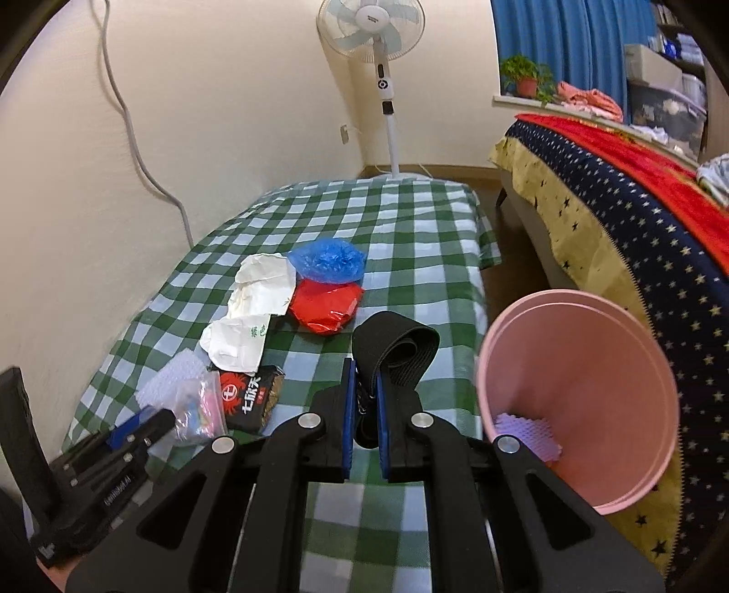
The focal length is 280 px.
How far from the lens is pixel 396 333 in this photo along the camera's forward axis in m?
0.111

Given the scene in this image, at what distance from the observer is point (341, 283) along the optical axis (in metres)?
0.282

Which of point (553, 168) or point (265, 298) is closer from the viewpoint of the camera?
point (265, 298)

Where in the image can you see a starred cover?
(638, 219)

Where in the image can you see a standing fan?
[374,27]

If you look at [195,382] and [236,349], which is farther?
[236,349]

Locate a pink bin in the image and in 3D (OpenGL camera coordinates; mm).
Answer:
(579,402), at (315, -150, -299)

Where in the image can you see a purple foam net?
(528, 433)

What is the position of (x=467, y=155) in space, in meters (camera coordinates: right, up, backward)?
(0.565, 0.789, -1.314)

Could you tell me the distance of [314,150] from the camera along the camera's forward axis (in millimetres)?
891

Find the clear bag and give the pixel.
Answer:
(200, 410)

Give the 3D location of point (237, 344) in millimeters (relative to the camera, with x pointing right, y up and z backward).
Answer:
(-126, -45, -256)

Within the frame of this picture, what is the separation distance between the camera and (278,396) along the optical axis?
223 mm

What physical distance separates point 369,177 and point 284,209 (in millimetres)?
1044

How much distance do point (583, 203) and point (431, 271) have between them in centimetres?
34.5

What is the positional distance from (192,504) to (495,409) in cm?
41.7

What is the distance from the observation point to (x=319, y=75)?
2.729 feet

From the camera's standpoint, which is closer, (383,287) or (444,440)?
(444,440)

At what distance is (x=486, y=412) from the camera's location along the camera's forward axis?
189mm

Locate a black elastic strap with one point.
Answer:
[396,351]

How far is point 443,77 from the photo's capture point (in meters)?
1.035

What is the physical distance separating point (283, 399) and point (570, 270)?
20.28 inches

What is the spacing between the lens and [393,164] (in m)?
1.261
